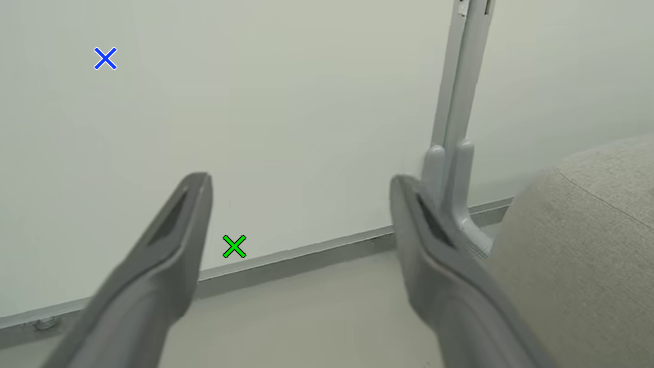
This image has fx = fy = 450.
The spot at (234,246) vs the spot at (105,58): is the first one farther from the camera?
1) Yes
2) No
1) Yes
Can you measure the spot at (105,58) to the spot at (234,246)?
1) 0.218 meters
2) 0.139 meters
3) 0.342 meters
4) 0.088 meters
3) 0.342 meters
